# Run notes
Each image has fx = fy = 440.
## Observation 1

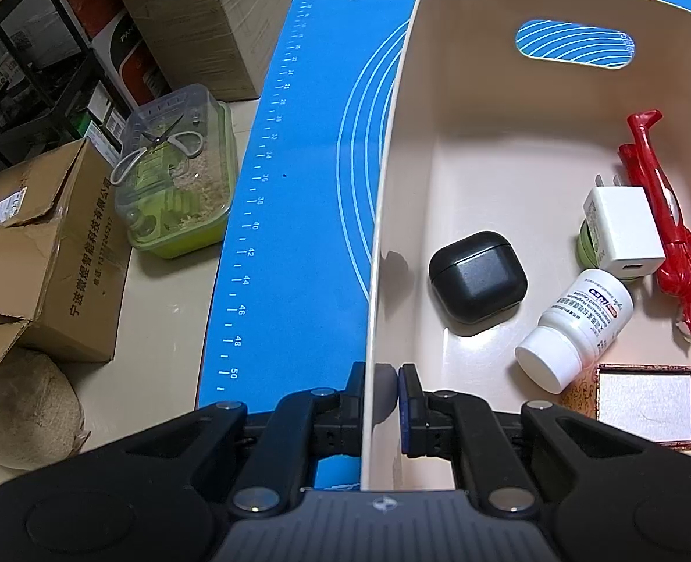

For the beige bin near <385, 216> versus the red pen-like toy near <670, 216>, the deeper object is the red pen-like toy.
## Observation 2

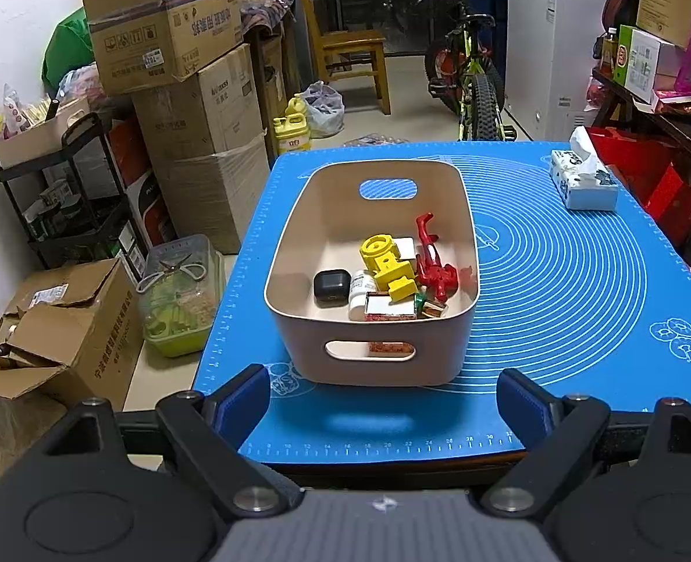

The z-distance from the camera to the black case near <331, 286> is 54 centimetres.
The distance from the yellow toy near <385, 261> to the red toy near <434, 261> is 8 centimetres.
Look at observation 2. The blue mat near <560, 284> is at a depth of 53 centimetres.
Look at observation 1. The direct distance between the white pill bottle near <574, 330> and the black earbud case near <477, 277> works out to 6 centimetres.
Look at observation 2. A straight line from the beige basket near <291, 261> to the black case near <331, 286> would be 7 centimetres long.
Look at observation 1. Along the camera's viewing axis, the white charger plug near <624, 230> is 19 centimetres out.
